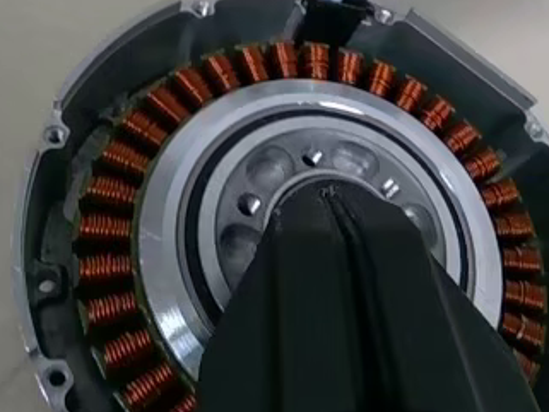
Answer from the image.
Is the point at <11, 217> nearer than 6 centimetres to the camera or not? -> no
Camera distance of the motor housing at <197, 212>? -> Estimated at 10.0 centimetres.
Of the point at <322, 176> and the point at <36, 347>, which has the smaller depth? -> Pretty sure it's the point at <36, 347>.
